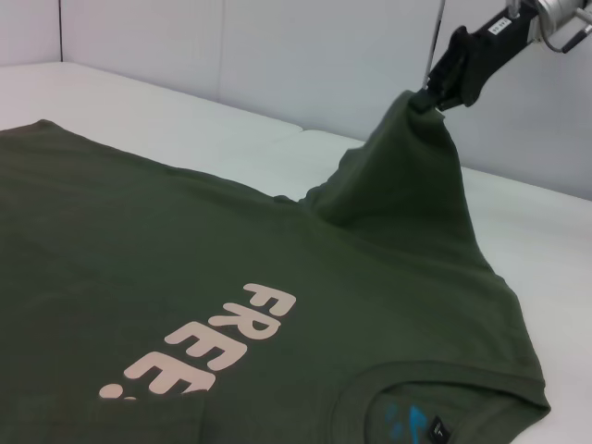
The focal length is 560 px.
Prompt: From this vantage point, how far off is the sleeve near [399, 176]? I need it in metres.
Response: approx. 0.552 m

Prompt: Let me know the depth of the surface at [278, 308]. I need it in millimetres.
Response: approx. 439 mm

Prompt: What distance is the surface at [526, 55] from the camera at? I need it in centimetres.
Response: approx. 76.6 cm

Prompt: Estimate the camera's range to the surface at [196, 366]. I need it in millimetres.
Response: approx. 367 mm

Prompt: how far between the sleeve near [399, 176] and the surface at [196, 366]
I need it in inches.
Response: approx. 11.3 in

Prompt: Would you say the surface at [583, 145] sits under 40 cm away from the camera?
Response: no

